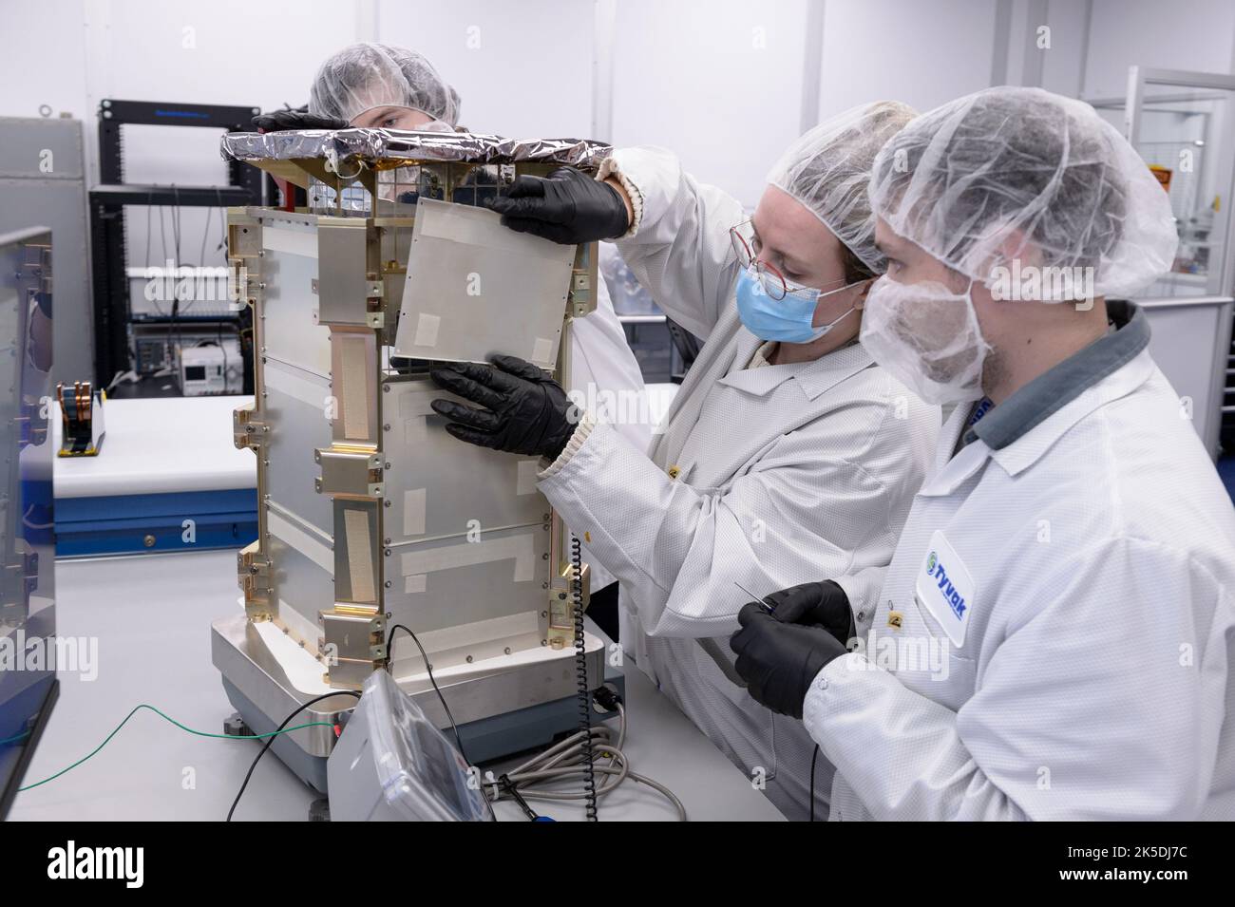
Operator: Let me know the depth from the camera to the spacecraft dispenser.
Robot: approximately 5.3ft
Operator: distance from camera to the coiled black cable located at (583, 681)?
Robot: approximately 5.7ft
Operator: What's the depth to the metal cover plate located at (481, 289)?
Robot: approximately 5.3ft
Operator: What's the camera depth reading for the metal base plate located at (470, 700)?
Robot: approximately 5.5ft
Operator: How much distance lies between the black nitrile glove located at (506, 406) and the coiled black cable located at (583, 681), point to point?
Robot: approximately 1.1ft
